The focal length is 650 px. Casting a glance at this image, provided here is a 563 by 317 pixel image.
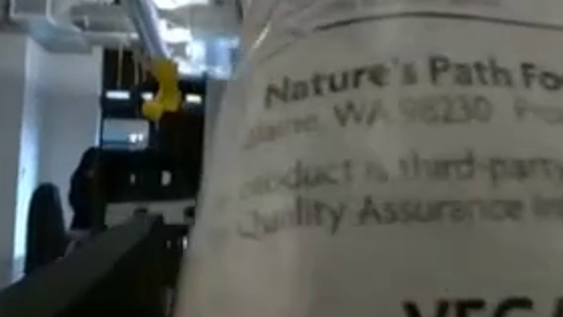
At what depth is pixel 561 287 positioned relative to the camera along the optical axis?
0.060 metres

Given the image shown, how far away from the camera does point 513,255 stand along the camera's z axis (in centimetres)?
6.1

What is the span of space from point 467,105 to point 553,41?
0.052 feet

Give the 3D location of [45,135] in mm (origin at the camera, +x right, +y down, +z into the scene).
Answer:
(-1986, -200, 5547)

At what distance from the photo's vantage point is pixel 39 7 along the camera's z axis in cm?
528.5

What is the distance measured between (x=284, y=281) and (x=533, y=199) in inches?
1.01

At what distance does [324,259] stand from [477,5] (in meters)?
0.036

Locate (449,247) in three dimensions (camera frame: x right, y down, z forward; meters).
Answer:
(0.016, 0.008, 0.062)

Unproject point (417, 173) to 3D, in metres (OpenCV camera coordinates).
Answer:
(0.014, 0.001, 0.065)

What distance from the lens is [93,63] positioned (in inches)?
223.74

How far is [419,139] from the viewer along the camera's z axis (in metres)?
0.066

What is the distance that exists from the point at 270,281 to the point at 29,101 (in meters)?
5.902

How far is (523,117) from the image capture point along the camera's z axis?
0.068 metres

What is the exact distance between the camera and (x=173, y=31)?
5.386m

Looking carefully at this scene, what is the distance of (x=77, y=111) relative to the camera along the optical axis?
18.458 ft

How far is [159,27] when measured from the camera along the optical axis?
517.5 centimetres
